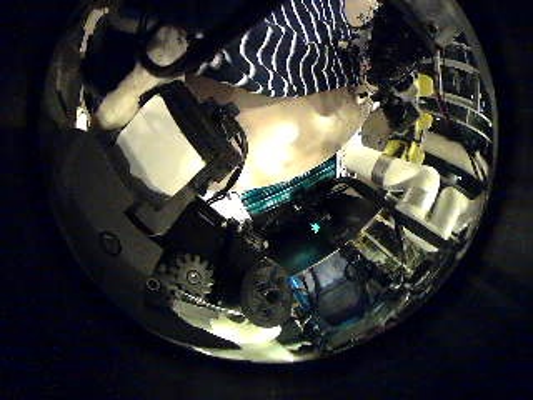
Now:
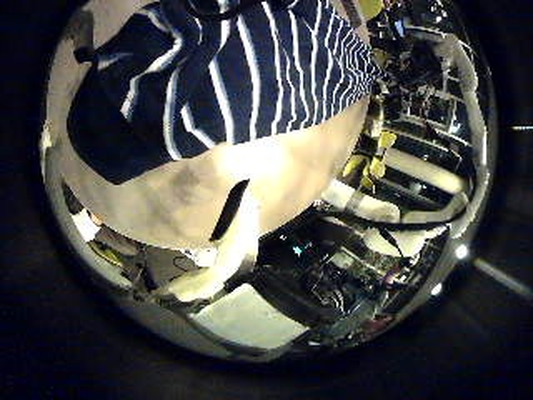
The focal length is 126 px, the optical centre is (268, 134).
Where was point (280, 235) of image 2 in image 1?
[294, 205]
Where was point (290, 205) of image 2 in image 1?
[293, 152]
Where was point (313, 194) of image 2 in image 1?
[326, 146]
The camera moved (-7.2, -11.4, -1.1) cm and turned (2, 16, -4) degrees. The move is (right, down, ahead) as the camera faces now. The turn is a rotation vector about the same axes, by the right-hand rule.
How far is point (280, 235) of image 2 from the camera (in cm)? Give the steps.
Match in image 1: (294, 205)
Lens distortion: too large to triangulate
Estimated depth ≈ 34.5 cm
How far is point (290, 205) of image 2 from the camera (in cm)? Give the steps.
Match in image 1: (293, 152)
Lens distortion: too large to triangulate
Estimated depth ≈ 25.6 cm
